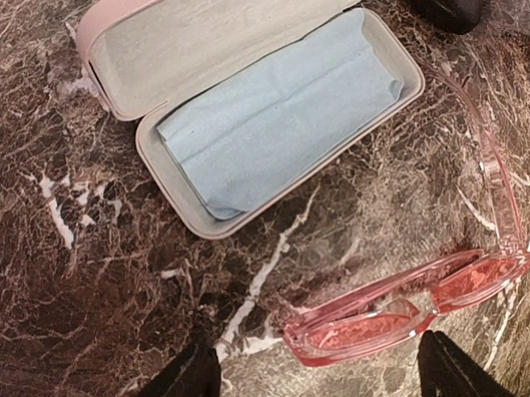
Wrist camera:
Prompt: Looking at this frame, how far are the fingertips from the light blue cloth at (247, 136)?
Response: My estimate: 4 inches.

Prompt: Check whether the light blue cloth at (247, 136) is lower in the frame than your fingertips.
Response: No.

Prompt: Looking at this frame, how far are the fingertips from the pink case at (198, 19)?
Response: My estimate: 5 inches.

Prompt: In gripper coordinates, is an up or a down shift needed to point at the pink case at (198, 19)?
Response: It's up.

